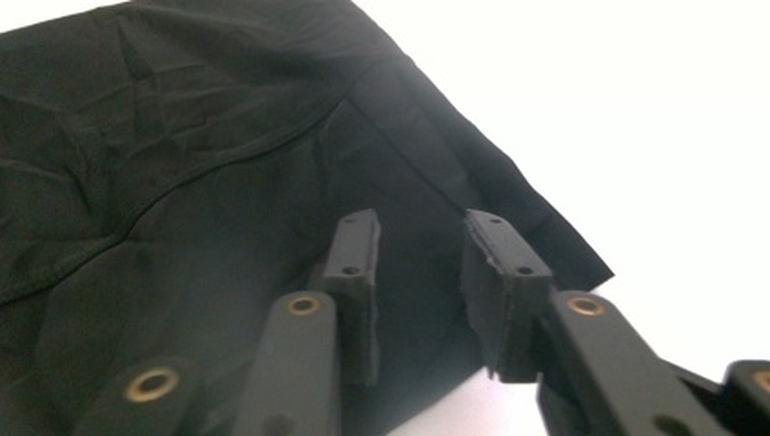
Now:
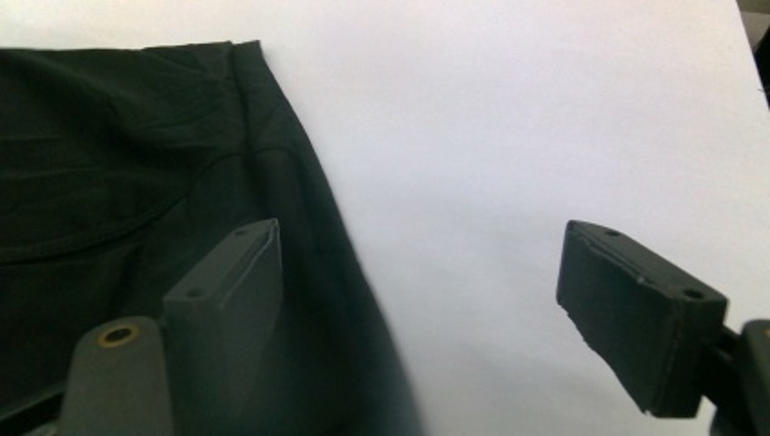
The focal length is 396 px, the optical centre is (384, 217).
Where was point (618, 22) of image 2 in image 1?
out of view
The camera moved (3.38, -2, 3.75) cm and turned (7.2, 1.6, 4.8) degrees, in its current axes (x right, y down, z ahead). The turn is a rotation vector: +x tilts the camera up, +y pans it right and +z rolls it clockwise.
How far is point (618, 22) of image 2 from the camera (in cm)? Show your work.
Same point in image 1: out of view, so can't triangulate
Estimated depth ~ 27.4 cm
